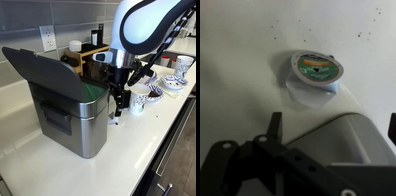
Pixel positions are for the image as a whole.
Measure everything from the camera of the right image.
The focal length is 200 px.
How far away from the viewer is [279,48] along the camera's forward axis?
0.654ft

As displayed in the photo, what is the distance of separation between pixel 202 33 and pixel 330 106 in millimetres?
154

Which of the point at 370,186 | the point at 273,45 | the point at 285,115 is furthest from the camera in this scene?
the point at 285,115

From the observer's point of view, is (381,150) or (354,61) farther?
(354,61)

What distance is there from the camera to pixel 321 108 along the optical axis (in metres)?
0.240

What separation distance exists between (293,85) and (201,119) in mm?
121

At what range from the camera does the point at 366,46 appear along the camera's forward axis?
0.682ft

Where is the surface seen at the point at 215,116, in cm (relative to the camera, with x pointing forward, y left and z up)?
(23.2, 9.6, -2.2)

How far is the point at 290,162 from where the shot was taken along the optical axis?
8.8 centimetres

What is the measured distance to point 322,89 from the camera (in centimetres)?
18.2

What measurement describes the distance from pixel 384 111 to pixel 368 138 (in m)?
0.064

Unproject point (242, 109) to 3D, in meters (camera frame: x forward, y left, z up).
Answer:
(0.230, 0.064, -0.013)

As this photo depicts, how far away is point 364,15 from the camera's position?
0.631 feet

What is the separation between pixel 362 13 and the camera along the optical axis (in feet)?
0.627

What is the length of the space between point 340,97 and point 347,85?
17 mm

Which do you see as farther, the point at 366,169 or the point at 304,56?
the point at 304,56

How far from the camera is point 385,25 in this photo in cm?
19.9

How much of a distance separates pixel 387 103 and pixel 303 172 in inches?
7.81

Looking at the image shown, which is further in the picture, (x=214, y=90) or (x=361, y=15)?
(x=214, y=90)

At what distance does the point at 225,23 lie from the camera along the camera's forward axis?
7.24 inches

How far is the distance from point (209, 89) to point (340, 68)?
13.9 cm

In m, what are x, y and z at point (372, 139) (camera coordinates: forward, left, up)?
(0.205, -0.077, -0.042)

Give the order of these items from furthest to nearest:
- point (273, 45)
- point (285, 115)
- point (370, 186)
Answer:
point (285, 115) → point (273, 45) → point (370, 186)
